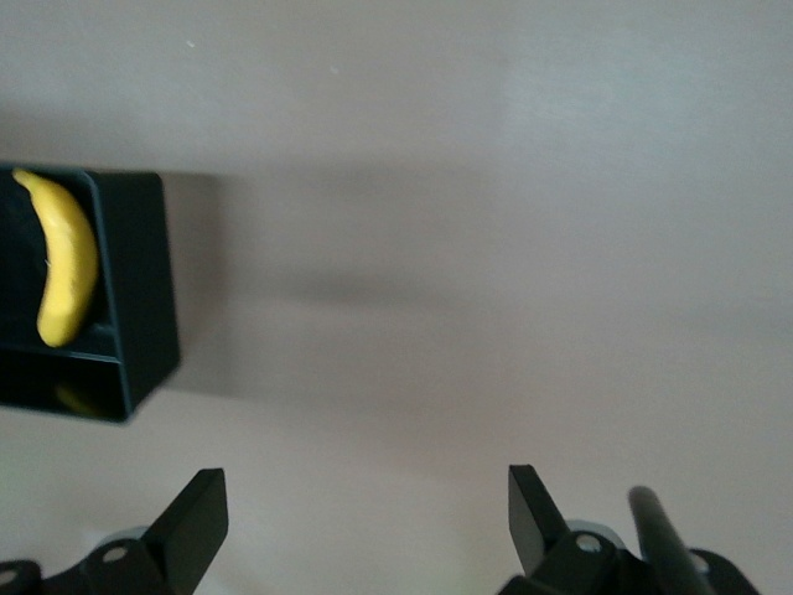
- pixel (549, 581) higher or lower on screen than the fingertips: lower
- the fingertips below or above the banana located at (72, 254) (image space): below
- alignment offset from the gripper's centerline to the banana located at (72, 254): left: 305 mm; up: 68 mm
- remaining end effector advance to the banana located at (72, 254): 311 mm
